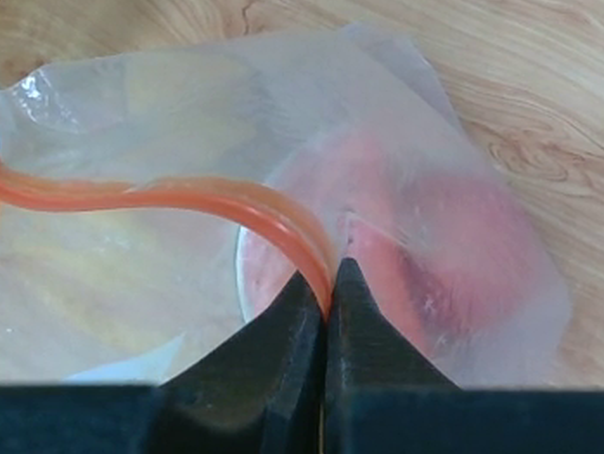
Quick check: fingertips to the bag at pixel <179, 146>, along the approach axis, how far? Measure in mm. Around 188 millimetres
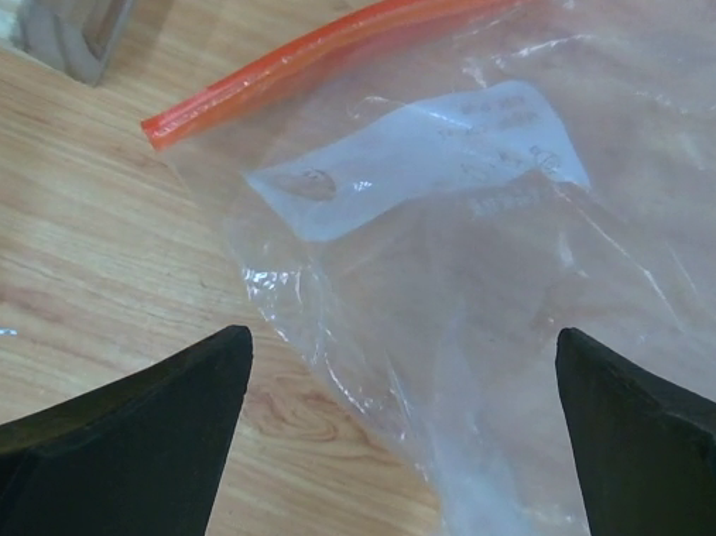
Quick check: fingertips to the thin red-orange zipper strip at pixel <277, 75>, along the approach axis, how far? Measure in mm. Around 109 millimetres
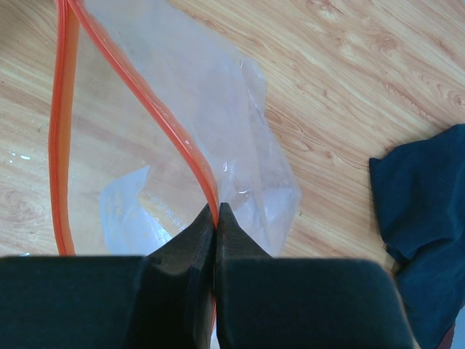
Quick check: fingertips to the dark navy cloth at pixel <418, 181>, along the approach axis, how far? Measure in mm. Around 148 millimetres
